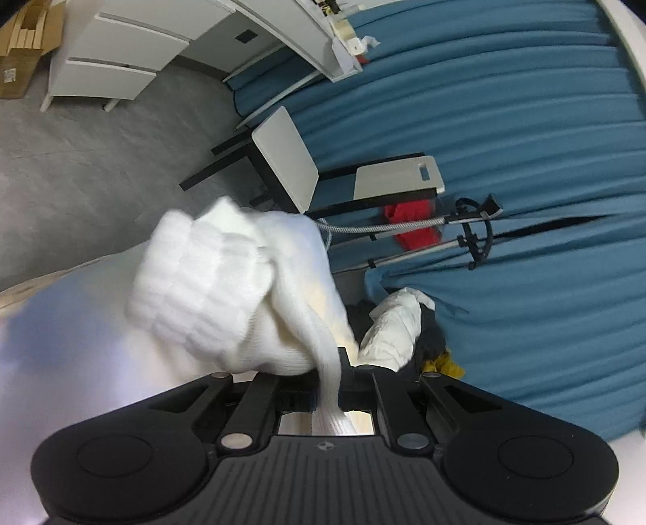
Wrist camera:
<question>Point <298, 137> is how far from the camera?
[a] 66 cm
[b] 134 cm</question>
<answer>b</answer>
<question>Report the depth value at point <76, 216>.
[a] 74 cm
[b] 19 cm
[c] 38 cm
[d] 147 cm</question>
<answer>a</answer>
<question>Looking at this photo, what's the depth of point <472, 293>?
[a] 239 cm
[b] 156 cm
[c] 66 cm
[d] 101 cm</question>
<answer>b</answer>
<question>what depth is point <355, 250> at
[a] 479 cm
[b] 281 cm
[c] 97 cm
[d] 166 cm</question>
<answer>d</answer>
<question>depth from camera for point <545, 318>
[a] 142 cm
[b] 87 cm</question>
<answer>a</answer>
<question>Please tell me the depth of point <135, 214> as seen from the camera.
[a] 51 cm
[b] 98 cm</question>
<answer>b</answer>
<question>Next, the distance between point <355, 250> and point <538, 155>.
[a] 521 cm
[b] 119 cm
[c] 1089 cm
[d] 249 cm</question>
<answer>b</answer>
